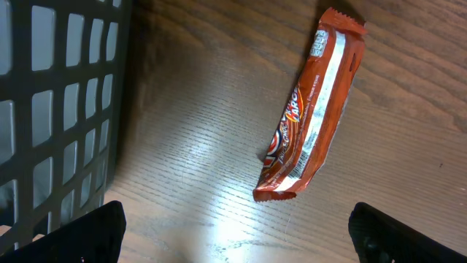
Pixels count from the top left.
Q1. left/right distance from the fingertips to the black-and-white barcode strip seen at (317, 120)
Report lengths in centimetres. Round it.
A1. 7 cm to the right

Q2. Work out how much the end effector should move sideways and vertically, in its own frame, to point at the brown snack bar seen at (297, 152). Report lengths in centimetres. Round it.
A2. 5 cm to the right, 4 cm down

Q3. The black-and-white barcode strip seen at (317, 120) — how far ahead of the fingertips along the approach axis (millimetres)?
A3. Around 107 mm

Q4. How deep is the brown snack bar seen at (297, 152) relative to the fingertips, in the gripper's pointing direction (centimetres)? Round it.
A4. Around 11 cm

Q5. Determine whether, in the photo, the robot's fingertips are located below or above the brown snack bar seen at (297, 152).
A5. Below

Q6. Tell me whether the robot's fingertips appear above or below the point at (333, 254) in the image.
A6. Above

